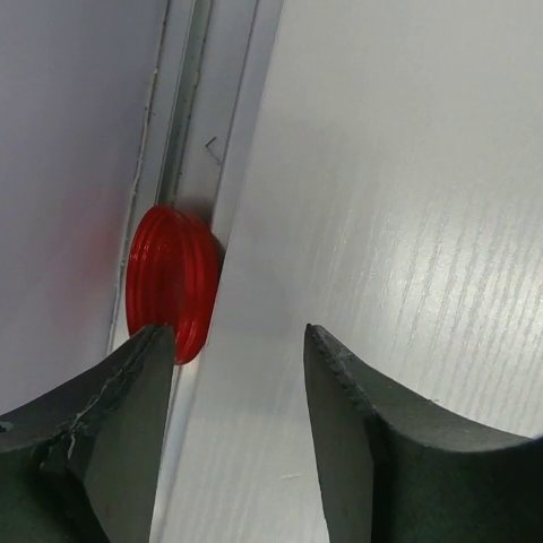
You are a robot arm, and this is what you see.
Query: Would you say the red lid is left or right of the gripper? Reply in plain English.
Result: Left, that's it.
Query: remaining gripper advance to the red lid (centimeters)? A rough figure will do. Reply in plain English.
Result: Approximately 4 cm.
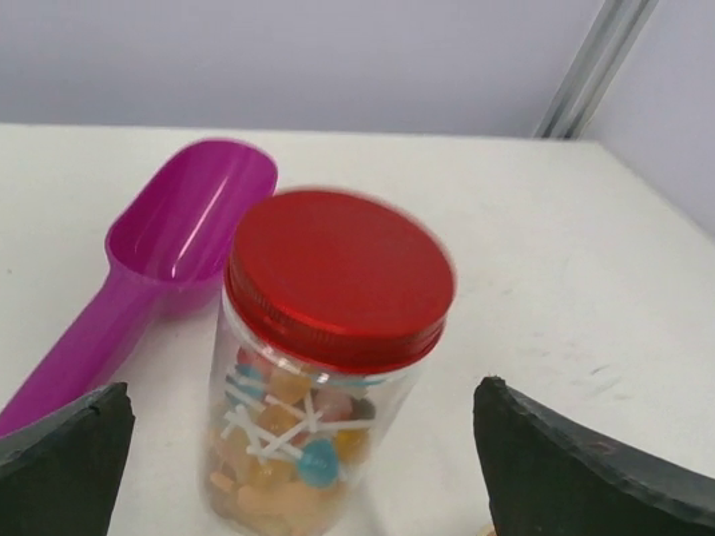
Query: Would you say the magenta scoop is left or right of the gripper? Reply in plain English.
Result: Left, that's it.
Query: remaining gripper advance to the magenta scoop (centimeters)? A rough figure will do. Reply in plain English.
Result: Approximately 14 cm.
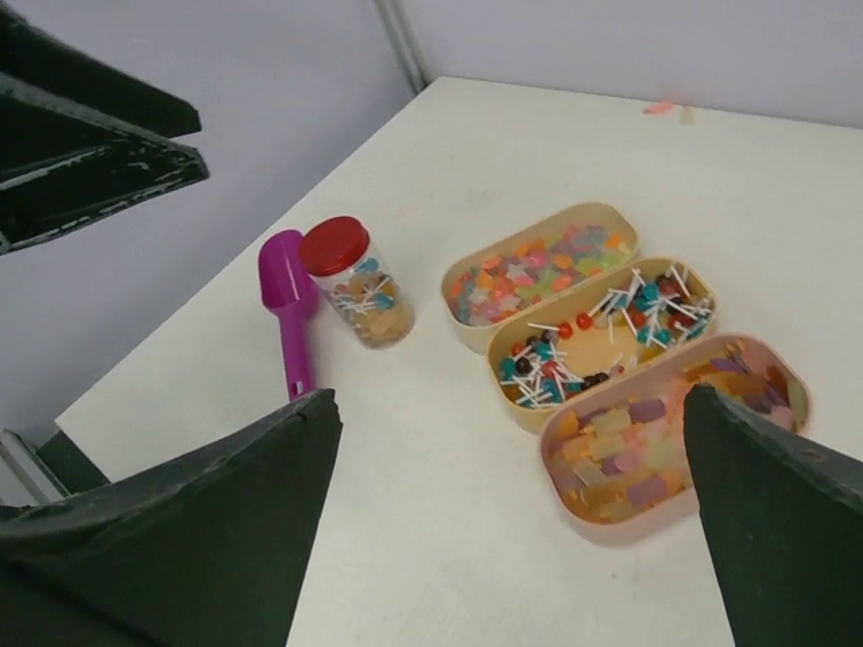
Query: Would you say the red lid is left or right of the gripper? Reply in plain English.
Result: Left, that's it.
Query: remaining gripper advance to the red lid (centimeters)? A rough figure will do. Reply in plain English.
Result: Approximately 30 cm.
